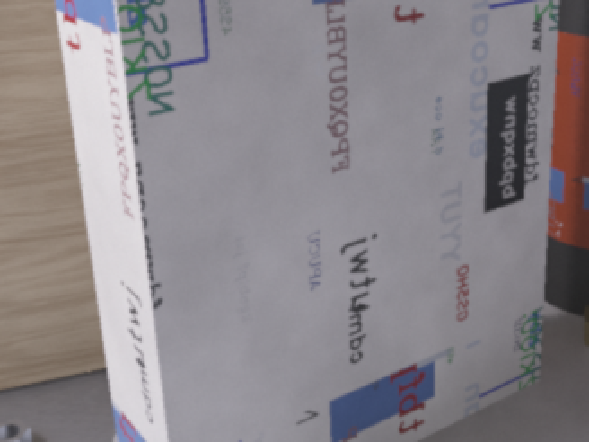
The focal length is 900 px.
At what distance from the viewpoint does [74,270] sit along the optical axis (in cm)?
43.4

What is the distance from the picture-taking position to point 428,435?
0.393 meters

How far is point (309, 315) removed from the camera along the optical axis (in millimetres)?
334

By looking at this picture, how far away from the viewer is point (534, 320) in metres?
0.409

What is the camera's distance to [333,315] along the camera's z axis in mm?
340

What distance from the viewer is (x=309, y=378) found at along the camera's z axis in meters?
0.344

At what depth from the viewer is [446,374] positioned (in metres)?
0.387

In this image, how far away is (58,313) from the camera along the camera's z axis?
440 millimetres
